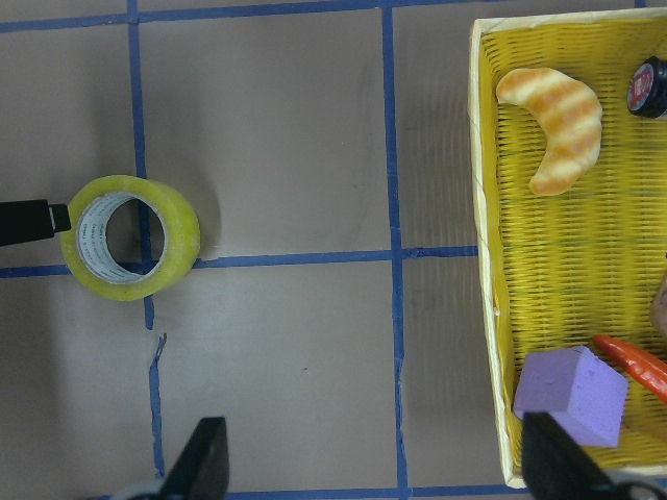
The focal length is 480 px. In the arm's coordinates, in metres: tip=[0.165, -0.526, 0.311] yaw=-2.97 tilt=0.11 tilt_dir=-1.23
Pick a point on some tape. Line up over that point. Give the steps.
Tape: at (87, 254)
Going straight down, the gripper lands at: (357, 312)
Offset right in the image ≈ -0.241 m
Offset up in the image ≈ 0.063 m
Image right, in the arm's axes = (cos(yaw), sin(yaw)) = (cos(-2.97), sin(-2.97)) = (-0.985, -0.171)
Image up, in the arm's axes = (-sin(yaw), cos(yaw)) = (0.171, -0.985)
Move = offset right × image right + offset up × image up = -0.241 × (-0.985, -0.171) + 0.063 × (0.171, -0.985) = (0.248, -0.021) m
New position = tip + move = (0.165, -0.526) + (0.248, -0.021) = (0.413, -0.547) m
Distance to move = √(0.248² + (-0.021)²) = 0.249 m
Already lined up (within 0.02 m)? 0.249 ≥ 0.02, so no
